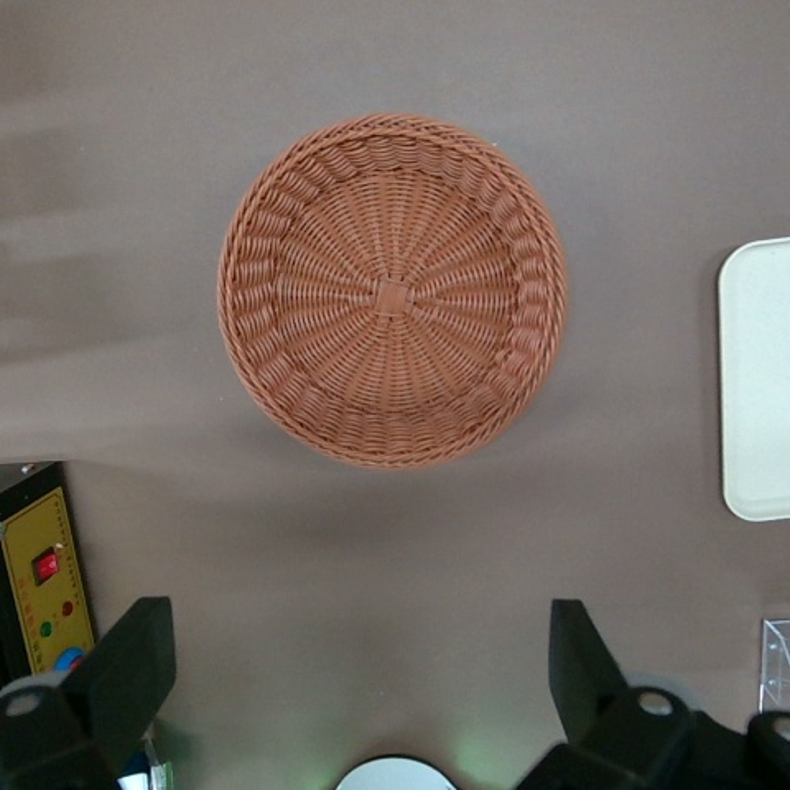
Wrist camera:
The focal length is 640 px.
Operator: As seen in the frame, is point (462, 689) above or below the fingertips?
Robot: below
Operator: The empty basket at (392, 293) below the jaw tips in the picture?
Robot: no
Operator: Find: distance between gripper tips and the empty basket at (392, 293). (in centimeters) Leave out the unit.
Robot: 43.5
